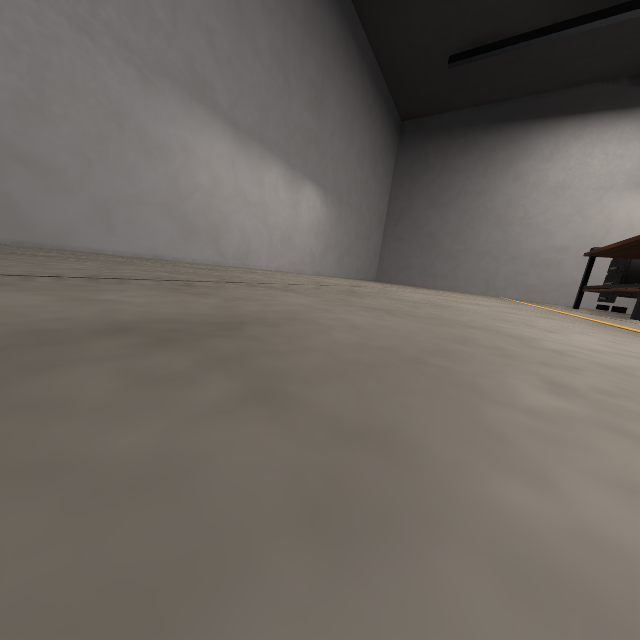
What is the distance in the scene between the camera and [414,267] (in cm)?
775.8

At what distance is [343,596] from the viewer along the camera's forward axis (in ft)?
0.221

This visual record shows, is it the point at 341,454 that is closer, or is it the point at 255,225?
the point at 341,454

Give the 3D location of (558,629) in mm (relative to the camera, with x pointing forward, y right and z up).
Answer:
(66, 65, -84)

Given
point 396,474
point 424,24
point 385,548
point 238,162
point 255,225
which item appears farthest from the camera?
point 424,24

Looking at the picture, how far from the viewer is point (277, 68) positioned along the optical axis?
11.049 ft

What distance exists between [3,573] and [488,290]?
832.1 cm

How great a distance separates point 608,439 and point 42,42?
3332 millimetres

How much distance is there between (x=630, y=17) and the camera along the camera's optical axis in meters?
3.868

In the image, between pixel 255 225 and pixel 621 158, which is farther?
pixel 621 158

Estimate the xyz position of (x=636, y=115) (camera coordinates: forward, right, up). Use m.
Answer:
(5.142, 6.695, 4.326)

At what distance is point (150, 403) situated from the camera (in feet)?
0.463

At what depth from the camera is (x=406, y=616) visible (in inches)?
2.55

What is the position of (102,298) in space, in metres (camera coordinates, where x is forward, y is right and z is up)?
(0.396, -0.354, 0.035)

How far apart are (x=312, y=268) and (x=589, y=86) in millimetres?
7462

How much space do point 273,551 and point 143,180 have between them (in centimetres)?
317.9

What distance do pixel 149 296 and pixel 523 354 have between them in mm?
653

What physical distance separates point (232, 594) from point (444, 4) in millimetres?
7336

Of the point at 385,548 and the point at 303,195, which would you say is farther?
the point at 303,195

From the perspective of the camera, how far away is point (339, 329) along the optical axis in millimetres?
388

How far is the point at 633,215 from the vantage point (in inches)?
208.76

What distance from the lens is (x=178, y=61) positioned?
7.861 ft

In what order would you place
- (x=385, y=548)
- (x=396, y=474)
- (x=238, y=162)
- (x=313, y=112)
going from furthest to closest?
(x=313, y=112), (x=238, y=162), (x=396, y=474), (x=385, y=548)
